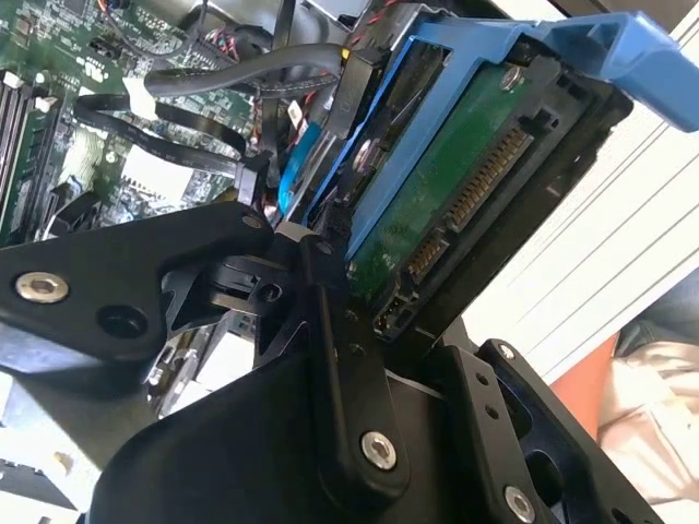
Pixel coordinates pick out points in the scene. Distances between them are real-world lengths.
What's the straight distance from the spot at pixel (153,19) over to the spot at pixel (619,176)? Estimated: 36.2 cm.
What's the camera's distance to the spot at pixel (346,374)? Roughly 7.5 cm from the viewpoint.
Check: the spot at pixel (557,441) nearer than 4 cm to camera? no
